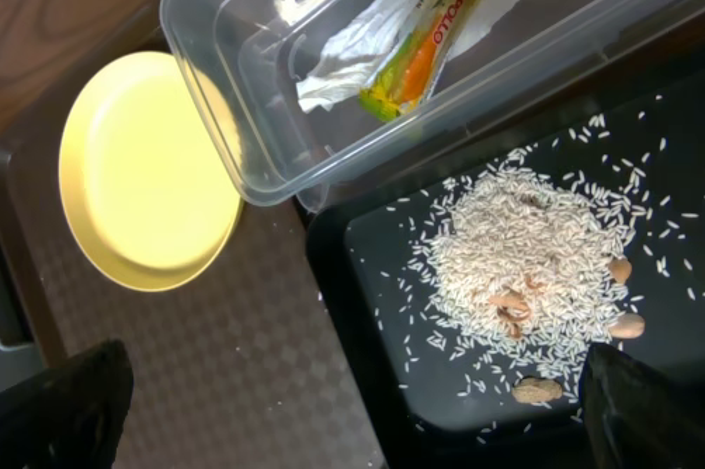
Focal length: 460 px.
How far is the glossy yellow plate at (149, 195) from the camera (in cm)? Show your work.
Real span ≈ 18.2 cm
Edges: (91, 79), (187, 281)
Apparent span = √((187 - 91)² + (281 - 79)²) = 224 px
Distance = focal length × real span / apparent span = 460 × 18.2 / 224 = 37.4 cm
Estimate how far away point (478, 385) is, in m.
0.288
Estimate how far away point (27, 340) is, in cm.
43.0
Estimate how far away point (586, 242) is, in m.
0.260
